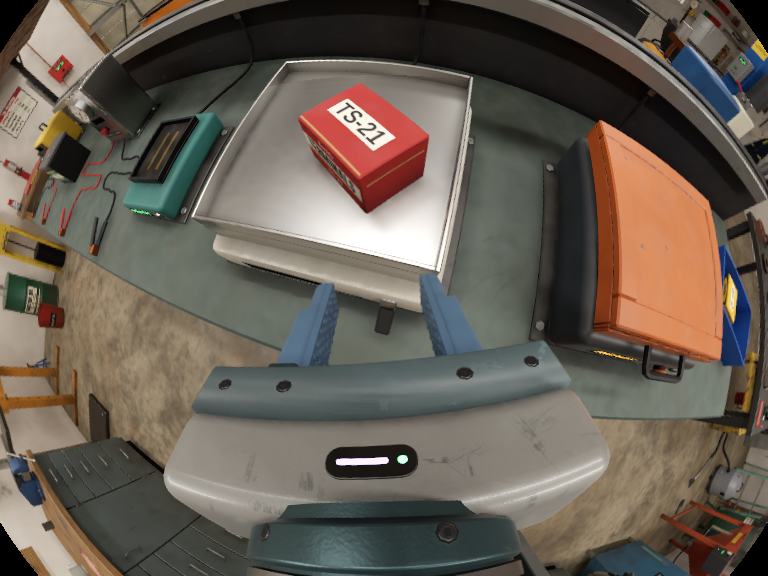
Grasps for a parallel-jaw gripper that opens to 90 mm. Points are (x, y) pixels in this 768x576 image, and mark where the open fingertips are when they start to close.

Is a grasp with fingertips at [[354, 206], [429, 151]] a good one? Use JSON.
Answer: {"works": true}

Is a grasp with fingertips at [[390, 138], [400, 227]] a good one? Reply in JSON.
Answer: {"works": false, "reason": "finger_hits_object"}

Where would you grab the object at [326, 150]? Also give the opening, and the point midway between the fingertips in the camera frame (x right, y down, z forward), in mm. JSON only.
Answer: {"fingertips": [[339, 198], [429, 146]], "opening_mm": 88, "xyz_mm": [2, -94, 201]}

